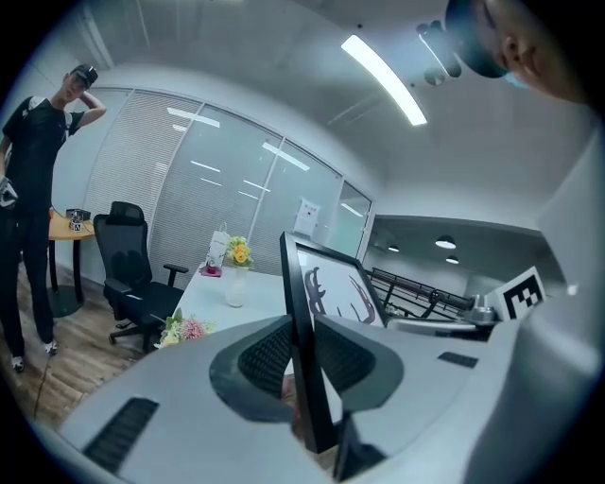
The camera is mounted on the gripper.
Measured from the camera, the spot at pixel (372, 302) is 0.2 m away.
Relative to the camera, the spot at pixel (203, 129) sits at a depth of 1.1 m.
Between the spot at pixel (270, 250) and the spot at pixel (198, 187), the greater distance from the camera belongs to the spot at pixel (270, 250).
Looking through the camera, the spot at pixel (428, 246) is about 4.1 m away.
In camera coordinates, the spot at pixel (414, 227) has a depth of 4.5 m.
